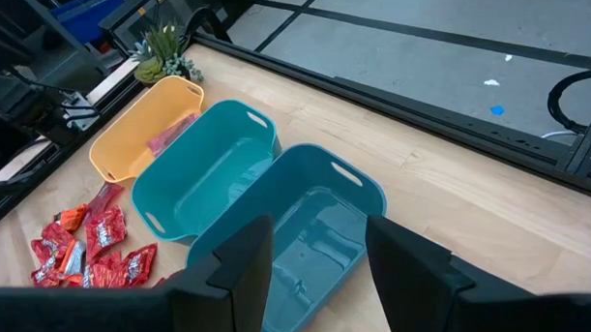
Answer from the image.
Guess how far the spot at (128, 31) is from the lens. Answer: I'd say 2.33 meters.
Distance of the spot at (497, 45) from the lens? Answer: 1.53 meters, roughly.
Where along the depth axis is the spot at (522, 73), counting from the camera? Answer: It's about 1.40 meters away.
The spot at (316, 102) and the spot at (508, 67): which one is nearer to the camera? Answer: The spot at (316, 102) is nearer.
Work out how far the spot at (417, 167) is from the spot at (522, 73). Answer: It's about 1.39 meters.
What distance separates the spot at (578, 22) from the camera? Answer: About 1.44 meters from the camera.
